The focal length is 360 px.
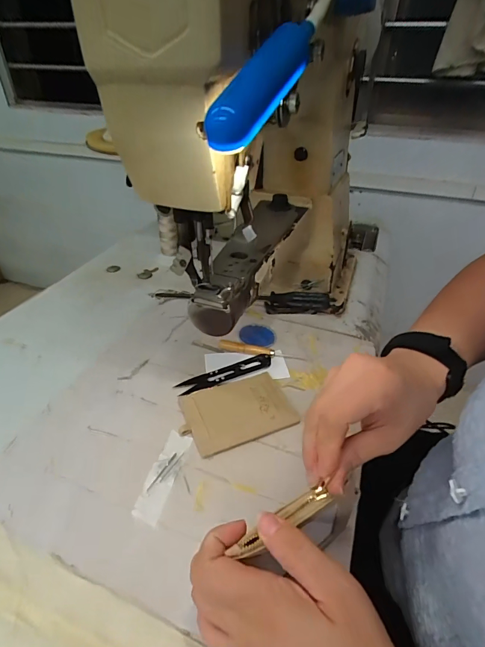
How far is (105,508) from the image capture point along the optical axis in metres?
0.301

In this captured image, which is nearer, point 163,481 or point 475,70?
point 163,481

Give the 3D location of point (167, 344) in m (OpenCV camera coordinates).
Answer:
(-0.097, 0.028, 0.470)

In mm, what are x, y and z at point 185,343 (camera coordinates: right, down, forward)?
(-74, 26, 470)

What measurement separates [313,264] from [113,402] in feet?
1.098

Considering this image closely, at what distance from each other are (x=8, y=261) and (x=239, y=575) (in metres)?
1.891

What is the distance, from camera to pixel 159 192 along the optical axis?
23.0cm

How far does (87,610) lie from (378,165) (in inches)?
46.10

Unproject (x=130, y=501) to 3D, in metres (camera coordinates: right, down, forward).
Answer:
(-0.095, 0.151, 0.307)

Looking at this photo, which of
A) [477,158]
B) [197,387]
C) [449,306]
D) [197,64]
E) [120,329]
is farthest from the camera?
[477,158]

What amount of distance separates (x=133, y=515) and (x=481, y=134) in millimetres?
1297

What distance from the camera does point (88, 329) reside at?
49.3 cm

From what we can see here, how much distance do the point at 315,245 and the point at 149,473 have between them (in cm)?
36.3

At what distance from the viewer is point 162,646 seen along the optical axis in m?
0.236

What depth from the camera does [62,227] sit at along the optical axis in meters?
1.479

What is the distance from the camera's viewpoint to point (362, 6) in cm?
29.8

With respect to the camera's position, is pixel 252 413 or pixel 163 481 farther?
pixel 252 413

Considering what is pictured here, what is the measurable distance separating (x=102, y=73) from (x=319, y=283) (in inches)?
16.29

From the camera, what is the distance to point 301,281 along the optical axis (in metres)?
0.555

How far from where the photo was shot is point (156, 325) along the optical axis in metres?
0.499

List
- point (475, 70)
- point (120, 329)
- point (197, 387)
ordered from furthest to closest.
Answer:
1. point (475, 70)
2. point (120, 329)
3. point (197, 387)

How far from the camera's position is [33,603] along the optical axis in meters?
0.248

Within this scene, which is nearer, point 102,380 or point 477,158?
point 102,380
